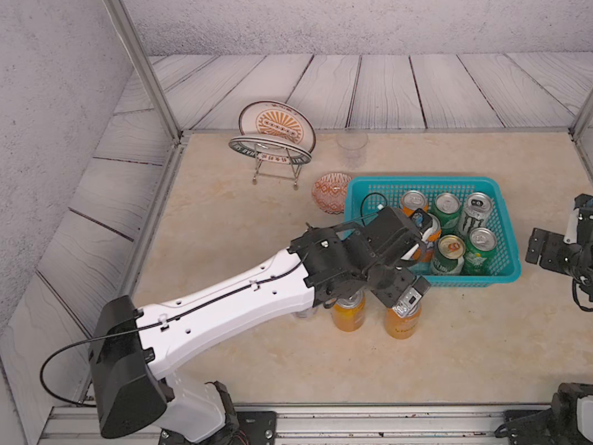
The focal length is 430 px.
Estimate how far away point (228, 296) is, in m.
0.454
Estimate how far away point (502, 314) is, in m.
0.889
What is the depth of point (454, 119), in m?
1.244
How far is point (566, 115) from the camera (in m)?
1.237
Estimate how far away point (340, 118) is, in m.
1.240
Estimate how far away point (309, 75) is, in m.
1.123
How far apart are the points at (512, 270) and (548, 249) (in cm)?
10.6
